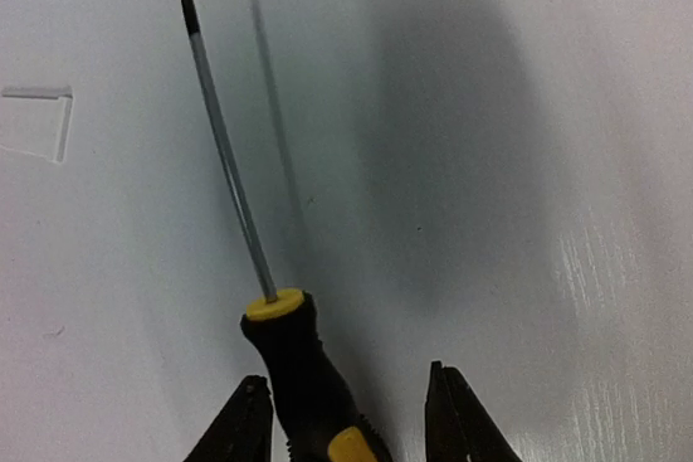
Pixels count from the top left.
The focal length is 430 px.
If someone accidentally deleted half the image and the screwdriver shaft at pixel (225, 161) survived, which half went, right or left? -> right
Scrolling through this picture from its lower end, which of the screwdriver shaft at pixel (225, 161) or the black-and-yellow screwdriver at pixel (313, 400) do you come across first? -> the black-and-yellow screwdriver
